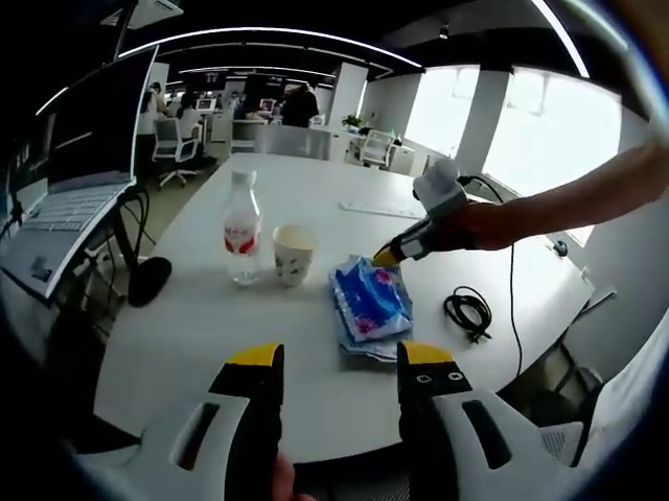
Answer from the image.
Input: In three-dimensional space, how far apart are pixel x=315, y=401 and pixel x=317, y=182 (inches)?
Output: approx 28.3 in
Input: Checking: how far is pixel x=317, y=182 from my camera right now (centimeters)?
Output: The camera is 78.5 cm from pixel x=317, y=182.
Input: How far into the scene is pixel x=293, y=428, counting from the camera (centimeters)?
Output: The depth is 17.1 cm.
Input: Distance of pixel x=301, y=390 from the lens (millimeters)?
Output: Maybe 211 mm.
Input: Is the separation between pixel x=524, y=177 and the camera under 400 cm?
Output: yes
